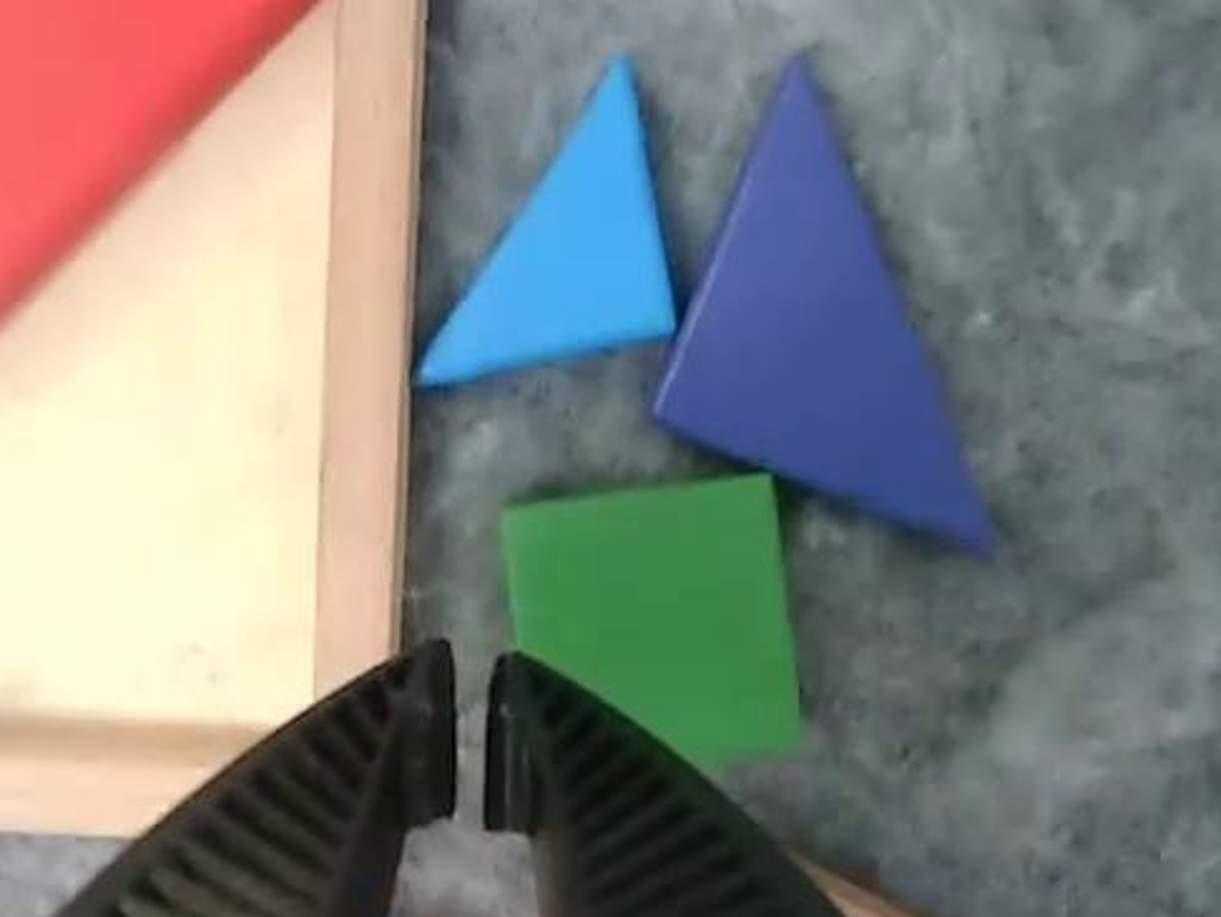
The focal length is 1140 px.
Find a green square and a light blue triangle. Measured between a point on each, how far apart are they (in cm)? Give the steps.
Green square: at (656, 604), depth ≈ 14.2 cm
Light blue triangle: at (569, 252), depth ≈ 14.0 cm
Difference across the image ≈ 4.5 cm
Depth difference = 14.2 − 14.0 = 0.2 cm
Distance = √(difference across the image² + depth difference²) = √(4.5² + 0.2²) = 4.5 cm
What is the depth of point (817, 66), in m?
0.144
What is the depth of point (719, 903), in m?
0.090
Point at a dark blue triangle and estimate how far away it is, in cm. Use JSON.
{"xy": [812, 332], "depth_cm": 14.0}
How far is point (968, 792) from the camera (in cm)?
15.1
